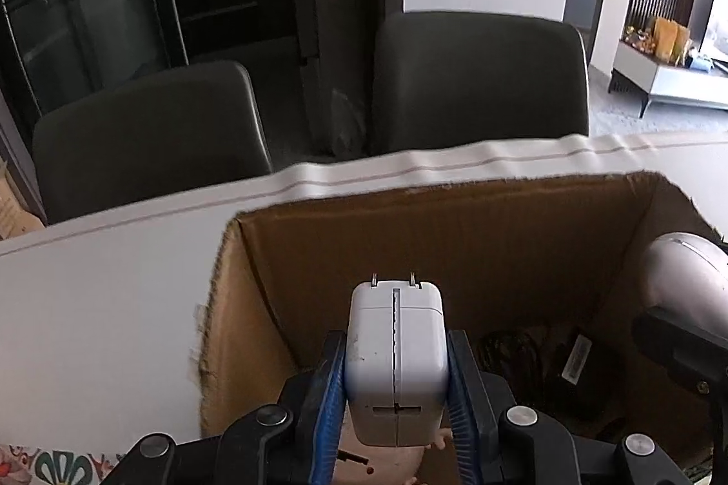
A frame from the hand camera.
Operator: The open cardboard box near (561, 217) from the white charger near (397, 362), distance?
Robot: 13.5 cm
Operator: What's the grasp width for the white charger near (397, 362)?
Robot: 2.8 cm
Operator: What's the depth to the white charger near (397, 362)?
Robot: 10.4 cm
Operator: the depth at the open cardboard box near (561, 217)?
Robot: 19.6 cm
